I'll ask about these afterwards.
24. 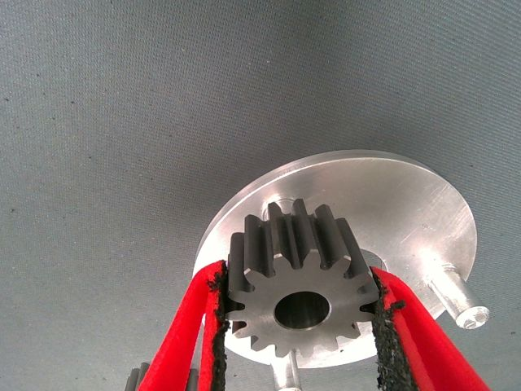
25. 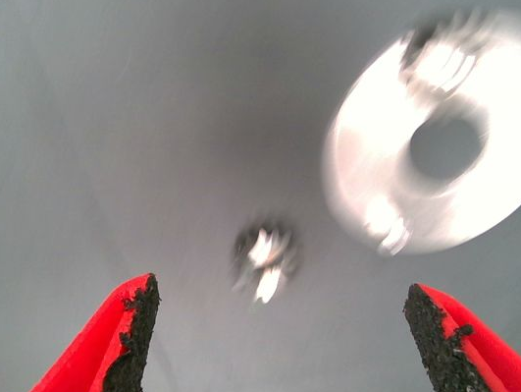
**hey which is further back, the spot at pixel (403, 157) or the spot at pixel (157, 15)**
The spot at pixel (403, 157)

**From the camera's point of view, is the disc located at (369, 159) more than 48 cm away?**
Nope

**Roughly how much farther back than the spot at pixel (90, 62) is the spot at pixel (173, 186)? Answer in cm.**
3.5 cm

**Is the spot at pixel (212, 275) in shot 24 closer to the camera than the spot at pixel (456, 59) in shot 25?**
Yep

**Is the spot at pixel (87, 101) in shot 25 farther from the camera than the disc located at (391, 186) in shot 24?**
Yep

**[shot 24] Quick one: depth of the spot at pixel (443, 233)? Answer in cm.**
14.2 cm

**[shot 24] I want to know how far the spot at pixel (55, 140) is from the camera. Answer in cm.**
11.0 cm

